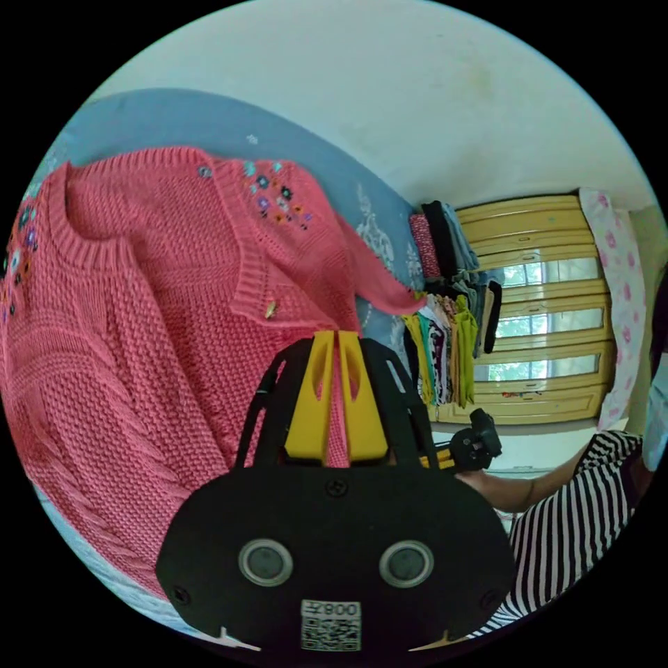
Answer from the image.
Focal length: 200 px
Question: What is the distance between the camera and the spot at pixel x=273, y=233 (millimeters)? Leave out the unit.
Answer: 218

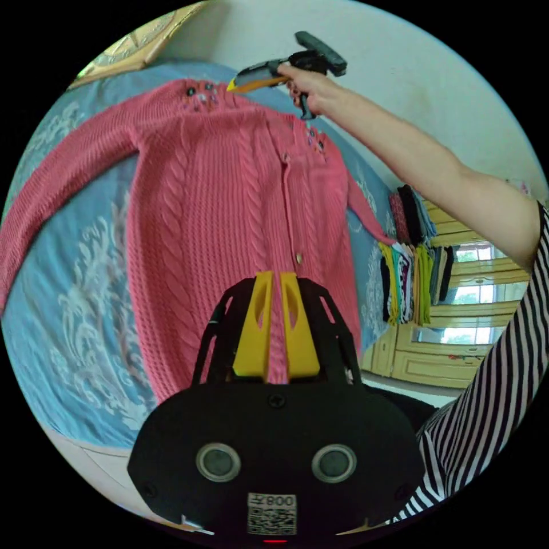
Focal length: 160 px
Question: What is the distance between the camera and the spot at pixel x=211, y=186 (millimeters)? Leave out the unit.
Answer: 216

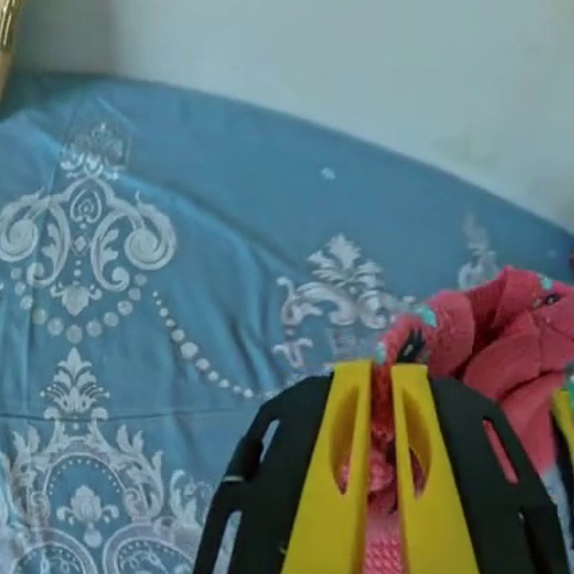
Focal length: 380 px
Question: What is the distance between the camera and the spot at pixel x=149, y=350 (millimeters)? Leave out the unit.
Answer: 404

